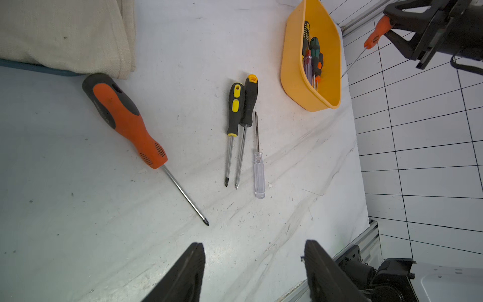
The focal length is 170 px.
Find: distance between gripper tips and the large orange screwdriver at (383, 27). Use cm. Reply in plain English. From the fingertips, the distance to the large orange screwdriver at (383, 27) comes to 38 centimeters.
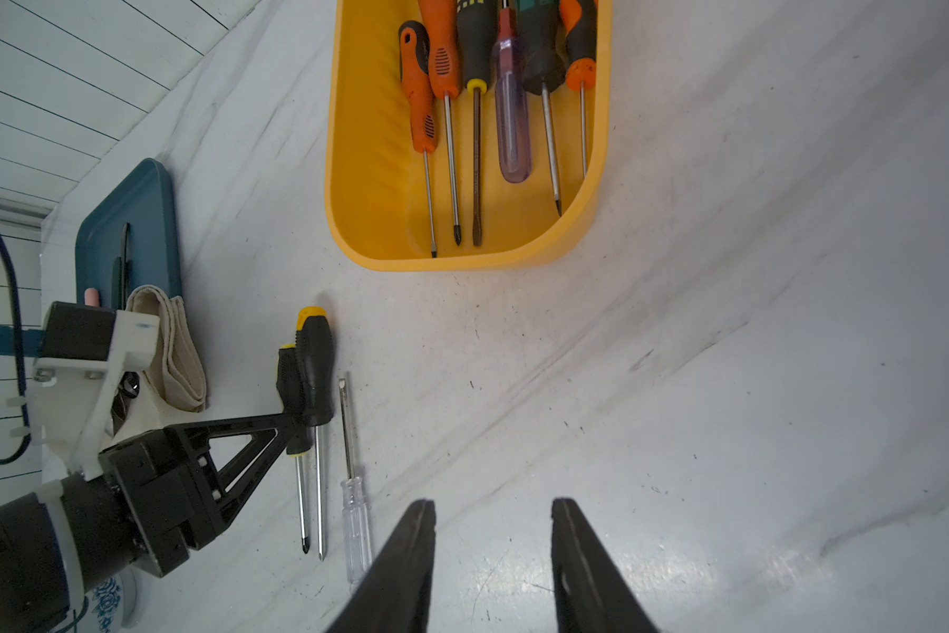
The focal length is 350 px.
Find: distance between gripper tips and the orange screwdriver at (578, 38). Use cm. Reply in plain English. From the fingertips, the distance to the orange screwdriver at (578, 38) comes to 23 centimeters.
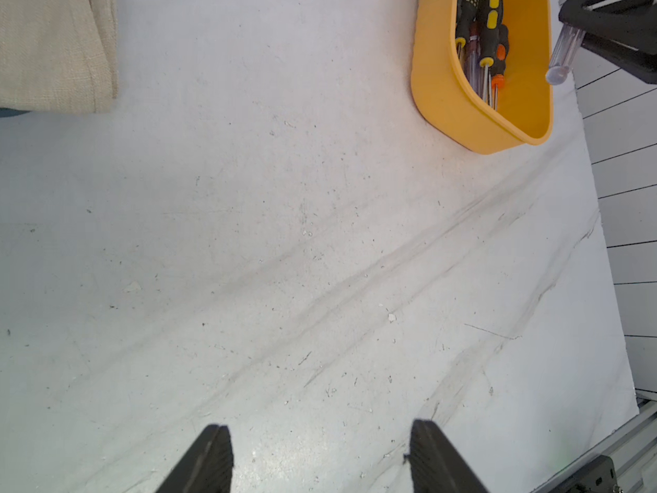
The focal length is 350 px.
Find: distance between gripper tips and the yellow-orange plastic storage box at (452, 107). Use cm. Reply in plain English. From the fingertips, the distance to the yellow-orange plastic storage box at (452, 107) comes to 32 centimeters.
